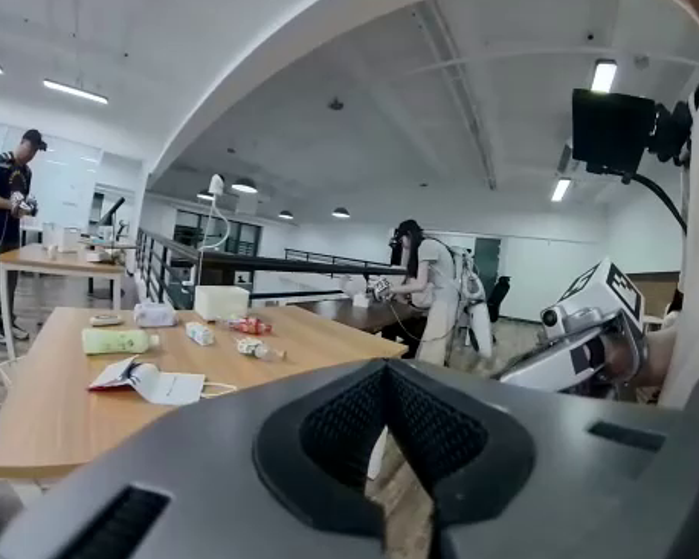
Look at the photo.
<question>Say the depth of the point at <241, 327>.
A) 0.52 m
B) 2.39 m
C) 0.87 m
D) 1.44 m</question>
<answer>C)</answer>
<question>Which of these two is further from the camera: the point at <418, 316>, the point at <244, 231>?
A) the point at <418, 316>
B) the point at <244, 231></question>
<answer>B)</answer>
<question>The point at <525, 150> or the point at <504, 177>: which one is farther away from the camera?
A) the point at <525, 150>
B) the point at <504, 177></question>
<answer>B)</answer>
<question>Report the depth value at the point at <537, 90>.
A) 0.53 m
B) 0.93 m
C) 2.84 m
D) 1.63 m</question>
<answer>D)</answer>
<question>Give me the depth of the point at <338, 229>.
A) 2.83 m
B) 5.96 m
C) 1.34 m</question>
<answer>B)</answer>
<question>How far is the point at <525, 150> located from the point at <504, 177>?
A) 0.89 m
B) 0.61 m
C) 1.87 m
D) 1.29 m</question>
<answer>D)</answer>
